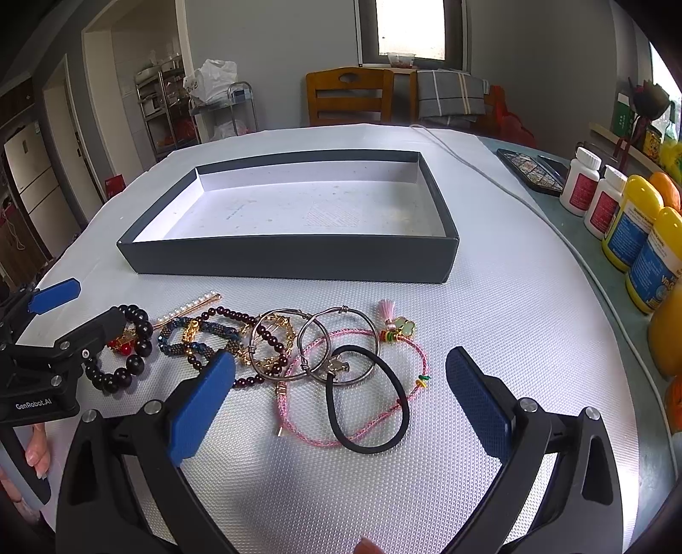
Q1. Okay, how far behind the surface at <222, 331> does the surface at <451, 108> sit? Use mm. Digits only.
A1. 684

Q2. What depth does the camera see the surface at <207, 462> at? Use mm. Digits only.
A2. 101

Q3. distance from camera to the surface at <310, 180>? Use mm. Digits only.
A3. 302

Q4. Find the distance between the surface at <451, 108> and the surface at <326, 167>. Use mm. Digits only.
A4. 930

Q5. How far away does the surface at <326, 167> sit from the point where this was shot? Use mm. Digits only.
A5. 288

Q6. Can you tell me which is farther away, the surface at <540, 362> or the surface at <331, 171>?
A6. surface at <331, 171>

